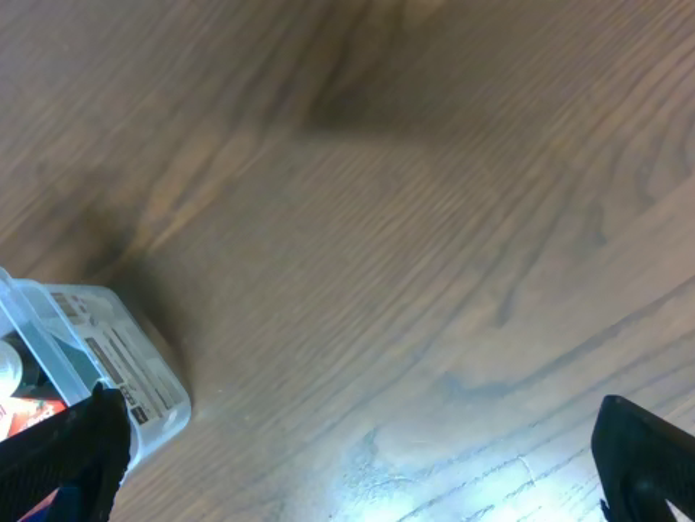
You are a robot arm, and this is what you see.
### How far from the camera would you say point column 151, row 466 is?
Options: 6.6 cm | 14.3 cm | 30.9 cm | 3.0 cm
30.9 cm

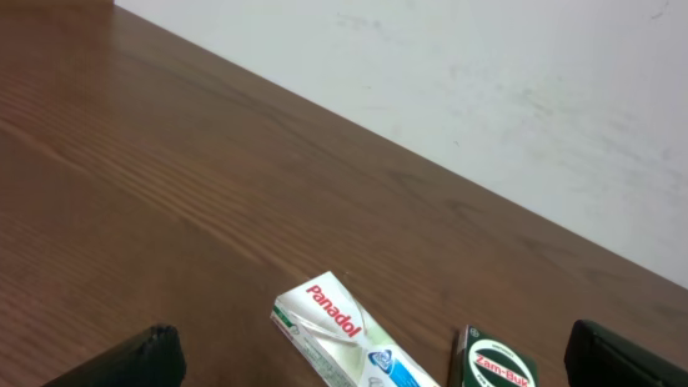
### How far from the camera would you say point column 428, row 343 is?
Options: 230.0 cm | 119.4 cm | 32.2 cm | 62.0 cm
32.2 cm

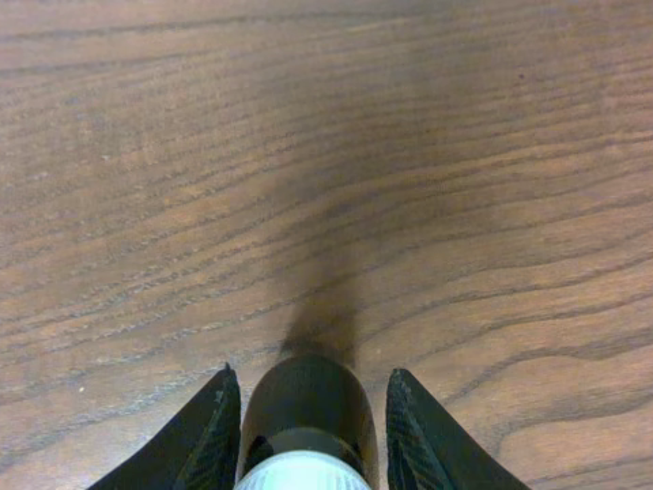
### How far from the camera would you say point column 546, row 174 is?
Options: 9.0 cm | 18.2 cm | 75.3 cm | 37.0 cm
18.2 cm

